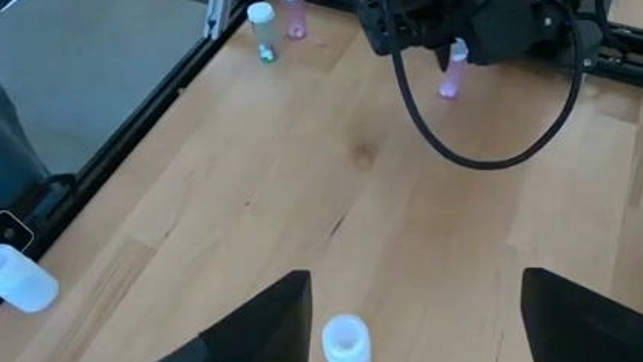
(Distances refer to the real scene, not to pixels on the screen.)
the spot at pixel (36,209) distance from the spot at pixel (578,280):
48 cm
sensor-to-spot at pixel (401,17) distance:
40 cm
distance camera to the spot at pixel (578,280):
40 cm
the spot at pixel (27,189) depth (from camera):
47 cm
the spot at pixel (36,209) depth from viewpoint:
48 cm
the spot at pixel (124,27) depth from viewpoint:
211 cm
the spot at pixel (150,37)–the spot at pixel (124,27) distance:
15 cm
